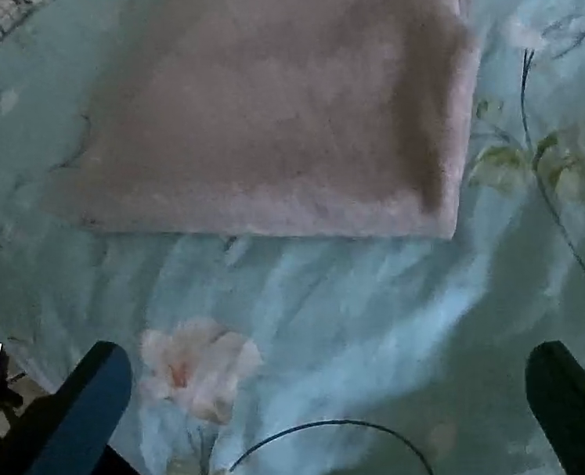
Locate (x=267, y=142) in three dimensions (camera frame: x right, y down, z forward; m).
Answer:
(-0.012, -0.046, 0.232)

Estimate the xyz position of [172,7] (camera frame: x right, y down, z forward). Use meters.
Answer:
(-0.091, -0.167, 0.320)

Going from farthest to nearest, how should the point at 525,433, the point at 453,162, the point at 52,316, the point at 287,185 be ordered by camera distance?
the point at 52,316 > the point at 287,185 > the point at 453,162 > the point at 525,433

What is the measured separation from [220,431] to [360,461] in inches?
2.58

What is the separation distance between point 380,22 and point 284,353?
0.589ft

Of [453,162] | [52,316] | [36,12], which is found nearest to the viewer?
[453,162]

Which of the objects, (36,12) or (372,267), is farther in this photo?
(36,12)

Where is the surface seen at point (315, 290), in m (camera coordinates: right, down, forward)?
(0.011, 0.024, 0.221)

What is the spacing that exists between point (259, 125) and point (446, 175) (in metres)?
0.098

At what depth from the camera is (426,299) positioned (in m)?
0.206

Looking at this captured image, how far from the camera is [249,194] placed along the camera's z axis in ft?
0.726

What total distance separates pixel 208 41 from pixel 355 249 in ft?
0.528

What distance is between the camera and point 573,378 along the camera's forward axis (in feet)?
0.285

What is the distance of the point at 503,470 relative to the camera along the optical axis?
148 mm

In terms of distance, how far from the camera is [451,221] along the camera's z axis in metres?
0.192

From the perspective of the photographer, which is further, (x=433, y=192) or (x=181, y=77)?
(x=181, y=77)

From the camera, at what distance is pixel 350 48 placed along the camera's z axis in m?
0.242

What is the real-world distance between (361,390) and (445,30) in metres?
0.171

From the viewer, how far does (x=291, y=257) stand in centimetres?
23.3

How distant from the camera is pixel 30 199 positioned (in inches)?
12.78

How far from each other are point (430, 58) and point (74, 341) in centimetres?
24.4

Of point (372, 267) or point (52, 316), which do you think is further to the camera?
point (52, 316)

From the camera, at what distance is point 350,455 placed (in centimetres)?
18.4
